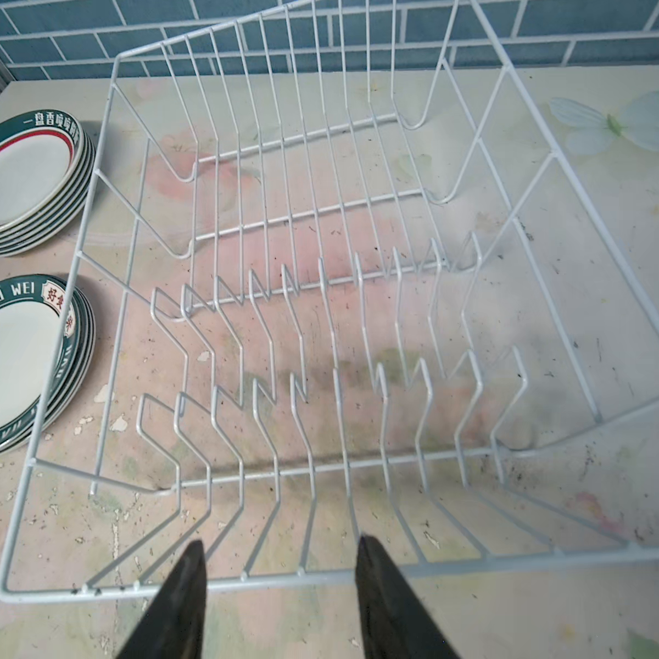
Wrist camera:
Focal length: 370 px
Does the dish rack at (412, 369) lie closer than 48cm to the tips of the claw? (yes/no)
Yes.
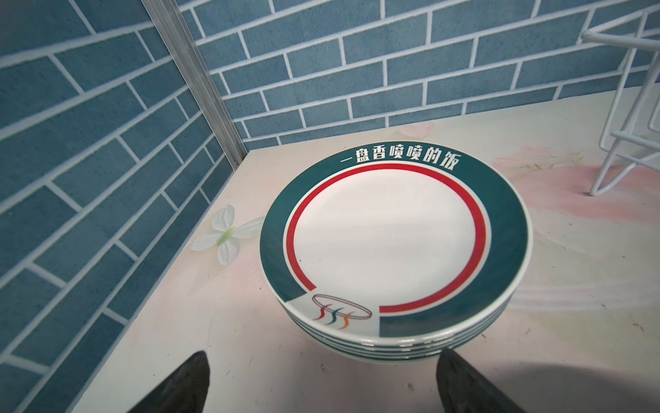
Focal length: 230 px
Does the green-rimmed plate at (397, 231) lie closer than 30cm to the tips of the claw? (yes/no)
Yes.
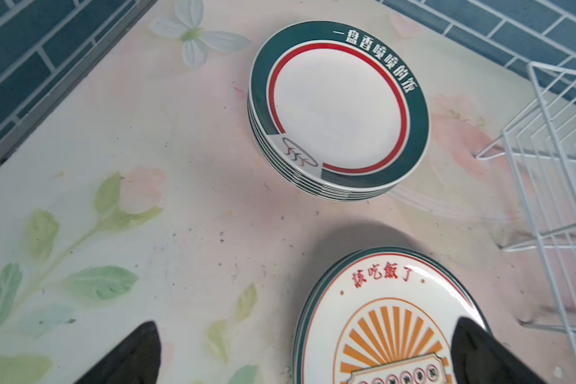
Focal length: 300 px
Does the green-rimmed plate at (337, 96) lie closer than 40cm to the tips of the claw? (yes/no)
Yes.
